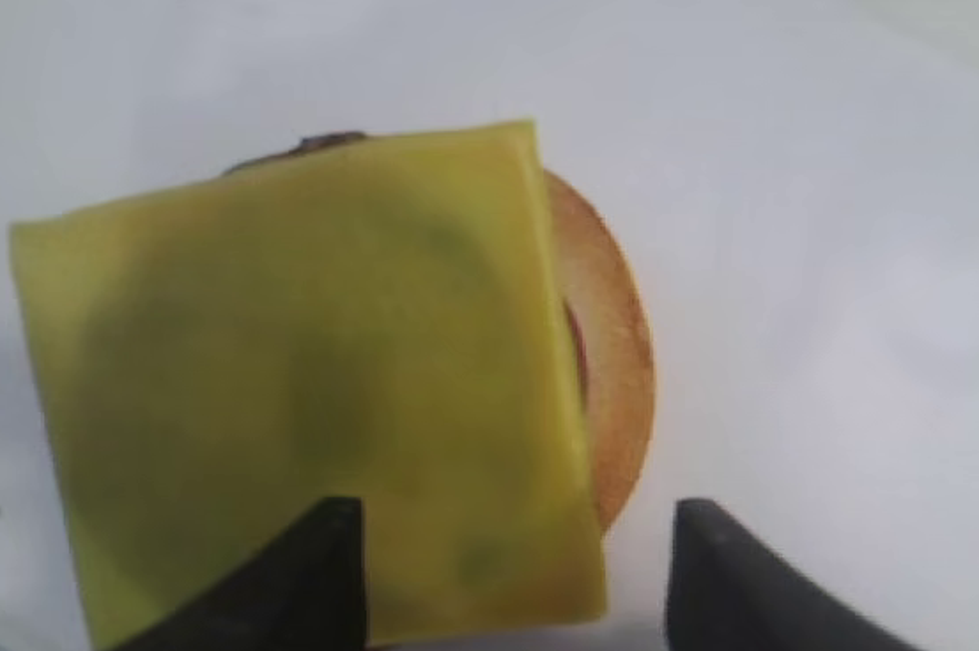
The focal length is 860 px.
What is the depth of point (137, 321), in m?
0.144
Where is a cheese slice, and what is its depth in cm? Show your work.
Pixel: (269, 340)
Endpoints: (53, 451), (573, 364)
Span in pixels = sqrt((573 - 53)**2 + (451 - 364)**2) = 527 px
Real span ~ 8.9 cm
Depth = focal length * real span / span in pixels = 860 * 8.9 / 527 = 14.5 cm
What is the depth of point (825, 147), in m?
0.172
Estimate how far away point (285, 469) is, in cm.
14.3
